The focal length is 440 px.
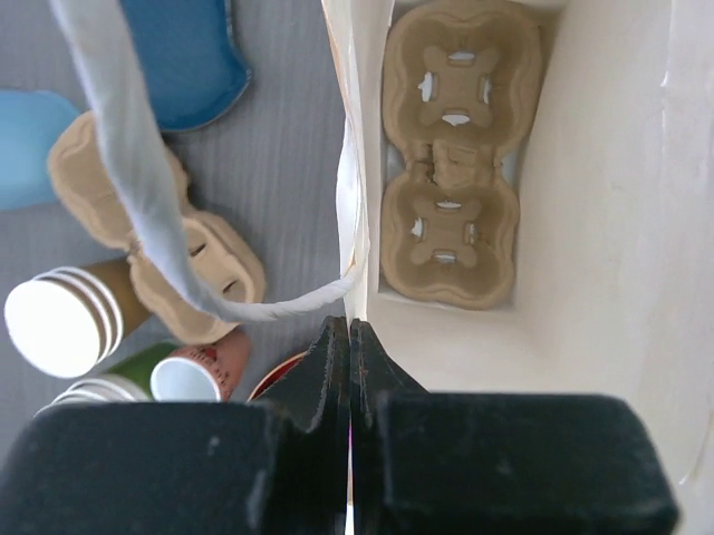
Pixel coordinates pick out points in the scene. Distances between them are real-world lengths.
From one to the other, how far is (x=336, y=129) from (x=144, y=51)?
0.583 feet

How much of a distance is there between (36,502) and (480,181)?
0.266 m

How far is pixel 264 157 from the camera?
397mm

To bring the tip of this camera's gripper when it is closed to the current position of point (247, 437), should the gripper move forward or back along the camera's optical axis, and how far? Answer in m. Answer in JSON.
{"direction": "back", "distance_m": 0.117}

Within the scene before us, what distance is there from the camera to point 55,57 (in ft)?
1.341

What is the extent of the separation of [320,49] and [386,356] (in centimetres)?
32.6

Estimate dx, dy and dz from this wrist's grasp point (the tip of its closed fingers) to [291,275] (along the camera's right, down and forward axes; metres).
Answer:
(-0.061, -0.012, 0.278)

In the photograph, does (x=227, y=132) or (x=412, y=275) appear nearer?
(x=412, y=275)

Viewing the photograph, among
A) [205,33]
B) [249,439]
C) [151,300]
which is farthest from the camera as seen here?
[151,300]

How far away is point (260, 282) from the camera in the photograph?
1.248 ft

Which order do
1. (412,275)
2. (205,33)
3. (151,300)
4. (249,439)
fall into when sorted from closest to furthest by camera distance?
(249,439)
(412,275)
(205,33)
(151,300)

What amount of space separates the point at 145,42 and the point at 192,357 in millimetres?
273

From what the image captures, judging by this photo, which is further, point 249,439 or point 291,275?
point 291,275

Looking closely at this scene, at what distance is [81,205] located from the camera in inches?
15.07

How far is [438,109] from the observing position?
0.834ft

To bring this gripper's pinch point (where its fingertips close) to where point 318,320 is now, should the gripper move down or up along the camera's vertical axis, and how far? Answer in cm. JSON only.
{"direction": "down", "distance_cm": 3.2}

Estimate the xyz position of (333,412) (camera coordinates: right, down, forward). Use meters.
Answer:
(-0.004, 0.024, 0.073)

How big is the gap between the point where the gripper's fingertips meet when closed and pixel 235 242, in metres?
0.251

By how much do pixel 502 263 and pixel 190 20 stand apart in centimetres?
31.6

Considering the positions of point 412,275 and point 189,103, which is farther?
point 189,103

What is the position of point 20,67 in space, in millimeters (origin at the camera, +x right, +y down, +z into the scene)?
(-326, -196, 419)

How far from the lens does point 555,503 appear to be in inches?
1.17

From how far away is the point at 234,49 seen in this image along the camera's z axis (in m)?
0.343

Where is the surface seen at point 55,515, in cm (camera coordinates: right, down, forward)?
(-2.0, 1.7, 2.9)

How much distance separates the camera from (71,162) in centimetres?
37.6

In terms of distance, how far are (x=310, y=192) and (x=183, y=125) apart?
0.122 metres

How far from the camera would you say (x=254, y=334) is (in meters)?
0.457
